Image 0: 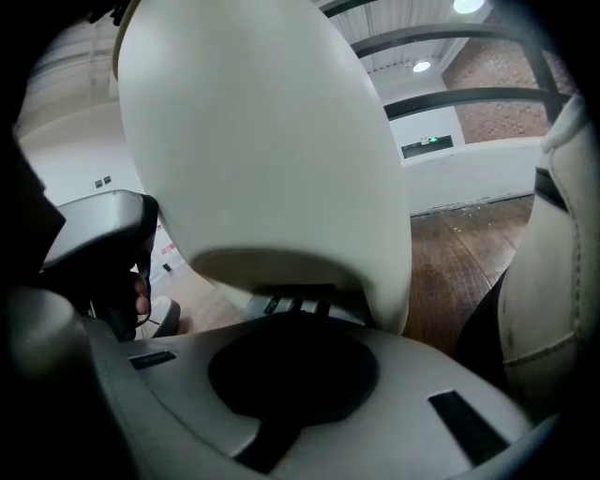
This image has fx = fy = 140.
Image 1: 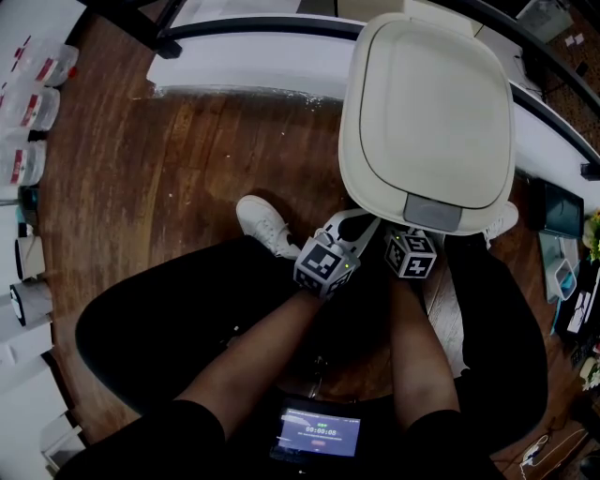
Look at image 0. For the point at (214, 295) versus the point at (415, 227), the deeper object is the point at (214, 295).
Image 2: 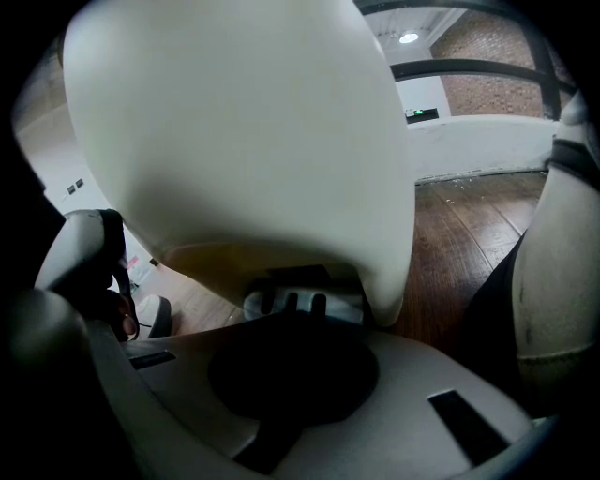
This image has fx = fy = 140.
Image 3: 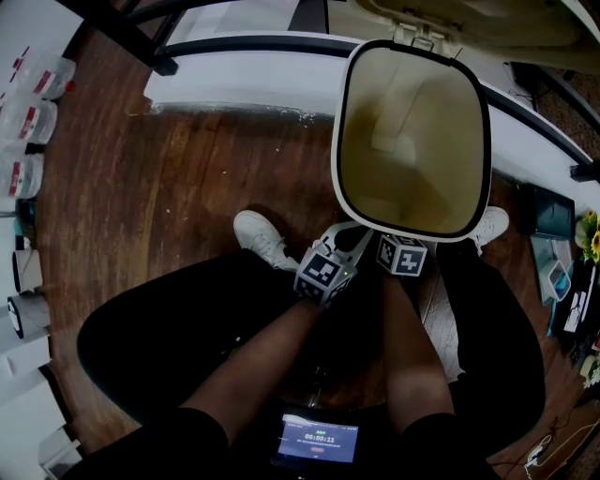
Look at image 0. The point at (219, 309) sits 247 mm from the camera.
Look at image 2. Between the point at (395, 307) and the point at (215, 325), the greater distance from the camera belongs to the point at (215, 325).
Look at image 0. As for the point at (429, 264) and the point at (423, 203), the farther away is the point at (423, 203).
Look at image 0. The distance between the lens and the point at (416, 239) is 187 mm.
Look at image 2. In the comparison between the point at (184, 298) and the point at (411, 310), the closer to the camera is the point at (411, 310).
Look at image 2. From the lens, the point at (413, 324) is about 82 mm away.
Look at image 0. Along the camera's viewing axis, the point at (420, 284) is 122 mm out.
